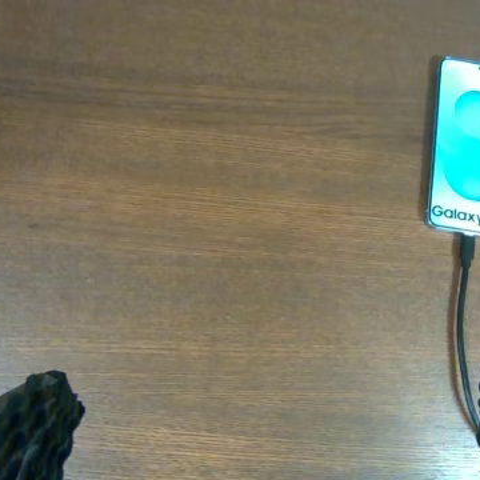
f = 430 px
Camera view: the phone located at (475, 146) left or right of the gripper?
right
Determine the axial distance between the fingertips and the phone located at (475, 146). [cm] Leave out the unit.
27.2
